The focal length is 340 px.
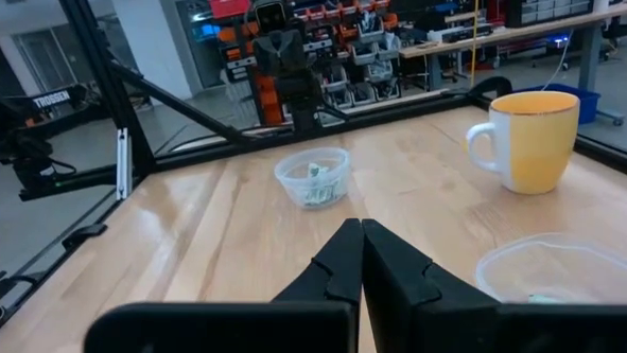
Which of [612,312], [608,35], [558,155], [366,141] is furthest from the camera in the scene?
[608,35]

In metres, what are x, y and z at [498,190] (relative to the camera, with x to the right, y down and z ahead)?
(0.228, 0.017, 0.420)

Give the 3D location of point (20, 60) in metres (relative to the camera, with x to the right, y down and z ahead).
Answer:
(-3.709, -1.467, 4.465)

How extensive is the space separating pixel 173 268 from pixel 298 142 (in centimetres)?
39.5

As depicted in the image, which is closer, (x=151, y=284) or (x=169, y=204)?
(x=151, y=284)

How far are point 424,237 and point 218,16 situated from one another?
103.83 inches

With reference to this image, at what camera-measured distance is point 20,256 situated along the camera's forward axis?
244.3cm

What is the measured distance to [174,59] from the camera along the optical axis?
5.006 meters

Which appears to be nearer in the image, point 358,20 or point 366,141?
point 366,141

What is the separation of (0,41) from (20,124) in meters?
5.156

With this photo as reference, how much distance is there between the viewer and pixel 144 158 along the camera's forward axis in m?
0.739

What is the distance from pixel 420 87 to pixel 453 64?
2.118 ft

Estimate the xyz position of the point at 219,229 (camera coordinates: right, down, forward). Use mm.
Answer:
(-129, 72, 477)

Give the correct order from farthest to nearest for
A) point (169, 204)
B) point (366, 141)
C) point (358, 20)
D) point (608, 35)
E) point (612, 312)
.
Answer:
point (608, 35)
point (358, 20)
point (366, 141)
point (169, 204)
point (612, 312)

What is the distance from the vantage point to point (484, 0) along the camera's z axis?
108.79 inches

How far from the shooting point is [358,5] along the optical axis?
2.144 metres

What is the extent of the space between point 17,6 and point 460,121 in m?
5.611

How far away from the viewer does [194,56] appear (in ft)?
16.754

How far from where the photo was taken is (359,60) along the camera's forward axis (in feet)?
7.342

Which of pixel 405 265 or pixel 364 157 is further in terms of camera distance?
pixel 364 157

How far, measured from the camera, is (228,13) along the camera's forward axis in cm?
253.7

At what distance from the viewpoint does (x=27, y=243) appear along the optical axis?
2.596 metres

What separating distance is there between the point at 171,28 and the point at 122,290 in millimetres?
5340
